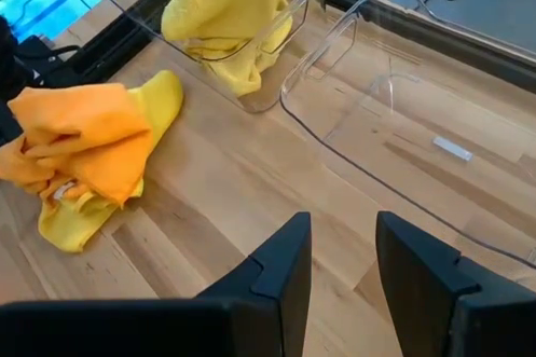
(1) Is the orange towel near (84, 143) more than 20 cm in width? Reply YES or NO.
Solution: NO
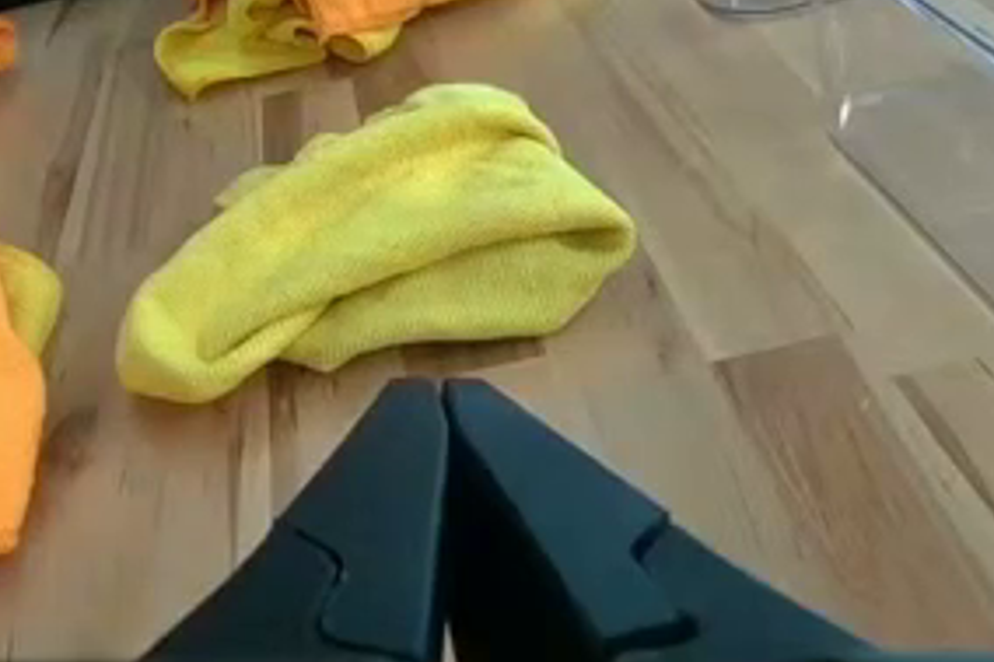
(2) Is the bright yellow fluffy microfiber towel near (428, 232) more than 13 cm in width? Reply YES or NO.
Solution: NO
